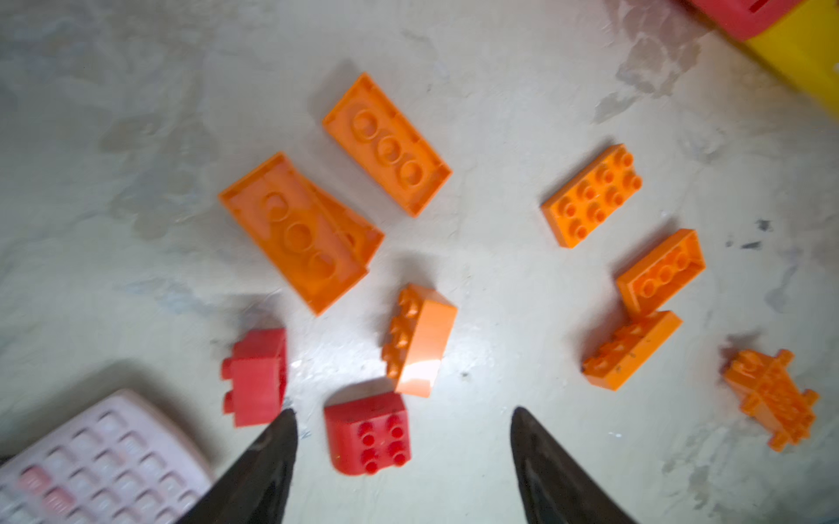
If the gripper had to move its fingertip point to the pink calculator, what x, y, z displacement in centimetres along the camera axes (x right, y down, z forward) would that be?
Answer: (-13.9, 3.6, 3.8)
